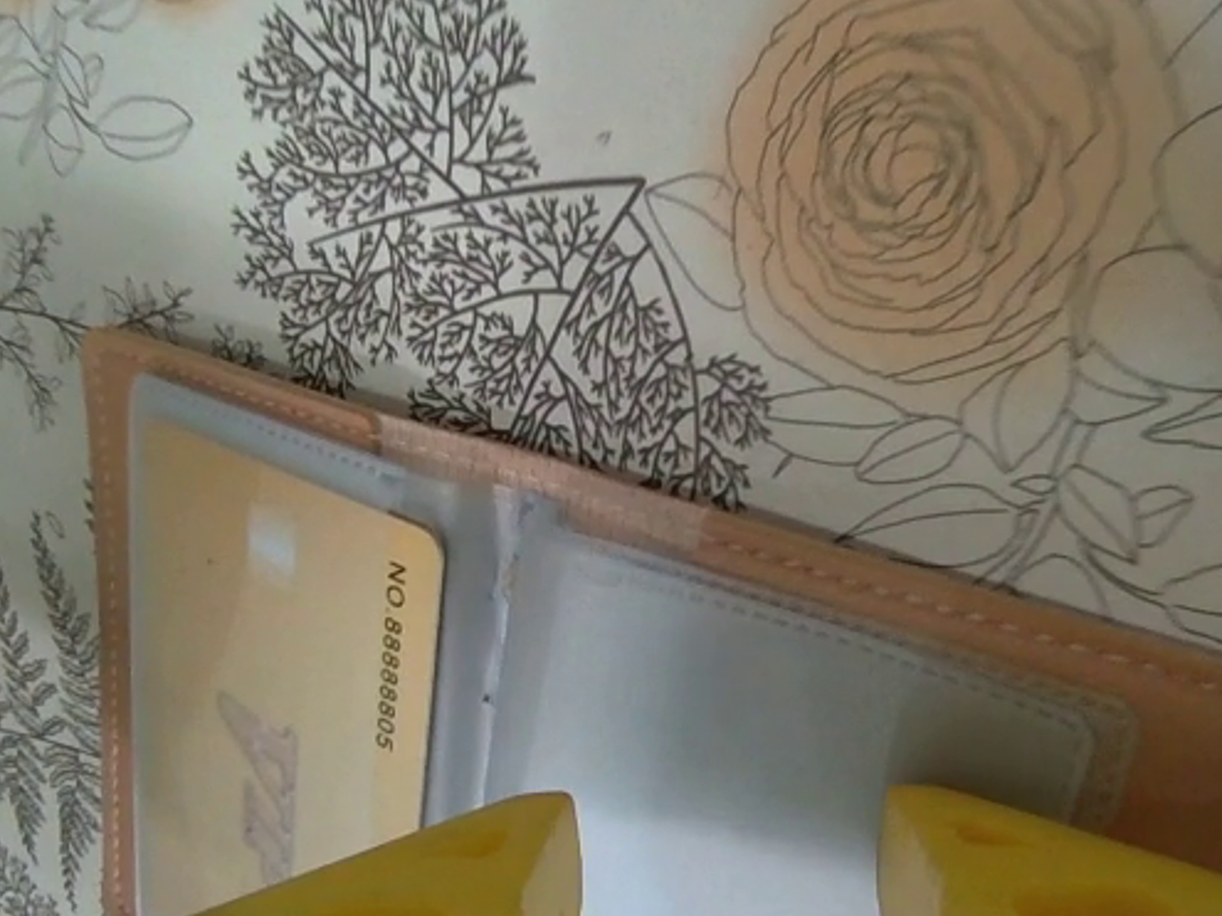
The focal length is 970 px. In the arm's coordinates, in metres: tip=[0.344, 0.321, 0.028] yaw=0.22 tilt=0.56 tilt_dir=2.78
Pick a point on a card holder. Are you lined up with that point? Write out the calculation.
Card holder: at (1181, 751)
Going straight down, the gripper lands at: (769, 795)
Gap right in the image ≈ 0.039 m
Gap up in the image ≈ 0.011 m
Image right, in the arm's axes = (cos(yaw), sin(yaw)) = (cos(0.22), sin(0.22)) = (0.976, 0.218)
Image up, in the arm's axes = (-sin(yaw), cos(yaw)) = (-0.218, 0.976)
Move = gap right · image right + gap up · image up = 0.039 · (0.976, 0.218) + 0.011 · (-0.218, 0.976) = (0.036, 0.019) m
Target = tip + move = (0.344, 0.321) + (0.036, 0.019) = (0.380, 0.340) m
Length of the move = √(0.036² + 0.019²) = 0.041 m
Lined up (within 0.02 m)? 0.041 ≥ 0.02, so no
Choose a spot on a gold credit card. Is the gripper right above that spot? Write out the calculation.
Gold credit card: at (285, 603)
Going straight down, the gripper lands at: (769, 795)
Gap right in the image ≈ -0.063 m
Gap up in the image ≈ 0.014 m
Image right, in the arm's axes = (cos(yaw), sin(yaw)) = (cos(0.22), sin(0.22)) = (0.976, 0.218)
Image up, in the arm's axes = (-sin(yaw), cos(yaw)) = (-0.218, 0.976)
Move = gap right · image right + gap up · image up = -0.063 · (0.976, 0.218) + 0.014 · (-0.218, 0.976) = (-0.065, 0.000) m
Target = tip + move = (0.344, 0.321) + (-0.065, 0.000) = (0.279, 0.321) m
Length of the move = √((-0.065)² + 0.000²) = 0.065 m
Lined up (within 0.02 m)? 0.065 ≥ 0.02, so no
